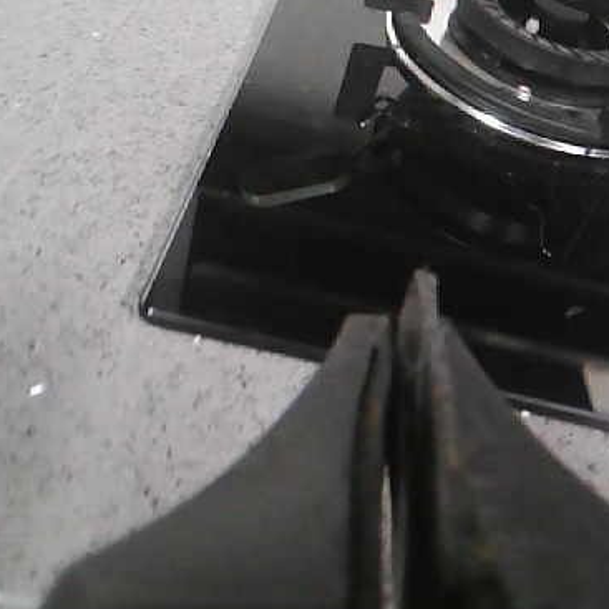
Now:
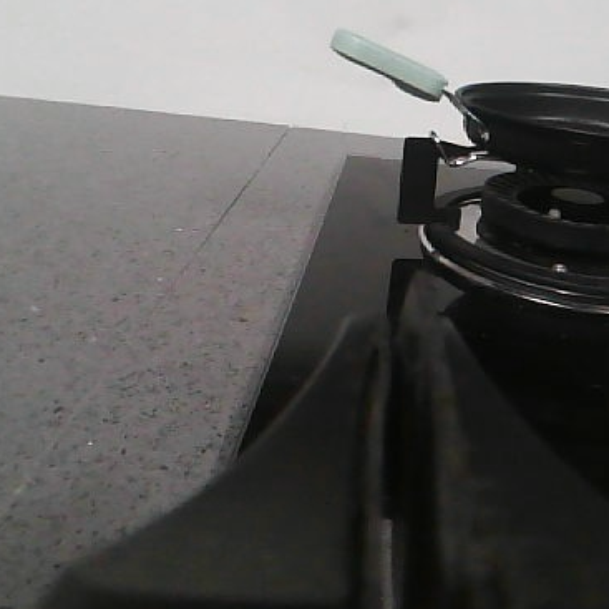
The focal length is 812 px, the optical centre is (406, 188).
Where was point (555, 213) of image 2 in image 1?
[533, 25]
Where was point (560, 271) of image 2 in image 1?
[523, 96]
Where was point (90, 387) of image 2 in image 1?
[8, 167]
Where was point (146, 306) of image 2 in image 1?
[77, 69]
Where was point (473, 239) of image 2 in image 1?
[442, 36]
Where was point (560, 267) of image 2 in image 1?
[524, 91]
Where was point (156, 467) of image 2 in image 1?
[72, 274]
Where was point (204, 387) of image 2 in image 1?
[131, 184]
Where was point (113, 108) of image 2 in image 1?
out of view
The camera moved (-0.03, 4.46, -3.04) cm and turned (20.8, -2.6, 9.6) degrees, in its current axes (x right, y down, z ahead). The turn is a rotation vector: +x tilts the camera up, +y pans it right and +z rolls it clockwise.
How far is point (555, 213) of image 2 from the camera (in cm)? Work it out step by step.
In image 1: (533, 25)
Lens distortion: small
Corrected for the turn = (533, 25) rotated by (-20.8, 2.6, -9.6) degrees = (566, 300)
Parallax in y = 300 - 213 = 87 px
Pixels from centre = 300 - 188 = 112 px
Depth = (focal length · move down - pixels from centre · move ahead) / parallax = (812 · 4.46 - 112 · (-3.04)) / 87 = (3621.52 - (-340.48)) / 87 = 3962 / 87 = 45.5 cm
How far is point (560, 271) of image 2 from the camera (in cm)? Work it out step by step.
In image 1: (523, 96)
Lens distortion: small
Corrected for the turn = (523, 96) rotated by (-20.8, 2.6, -9.6) degrees = (572, 372)
Parallax in y = 372 - 271 = 101 px
Pixels from centre = 372 - 188 = 184 px
Depth = (focal length · move down - pixels from centre · move ahead) / parallax = (812 · 4.46 - 184 · (-3.04)) / 101 = (3621.52 - (-559.36)) / 101 = 4180.88 / 101 = 41.4 cm
